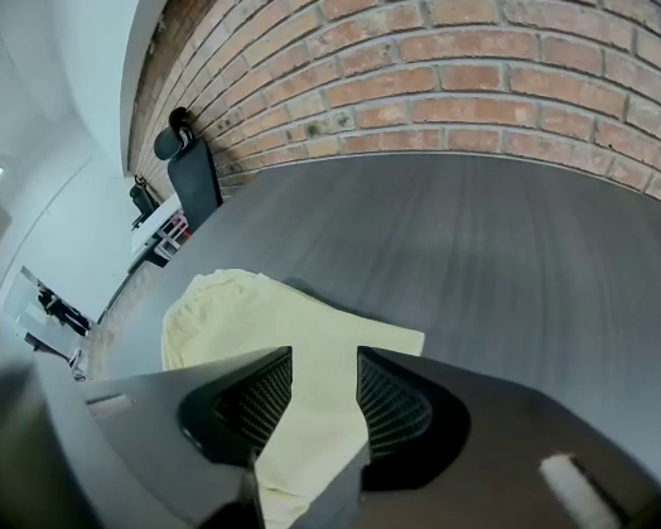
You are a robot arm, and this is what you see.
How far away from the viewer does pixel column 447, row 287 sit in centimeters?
Approximately 18.1 cm.
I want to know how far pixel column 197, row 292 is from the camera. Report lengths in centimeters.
Approximately 29.9 cm.
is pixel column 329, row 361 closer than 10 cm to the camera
No.
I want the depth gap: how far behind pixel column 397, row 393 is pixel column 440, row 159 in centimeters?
Approximately 24.9 cm.
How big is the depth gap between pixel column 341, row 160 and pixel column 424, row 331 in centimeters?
Approximately 27.9 cm.
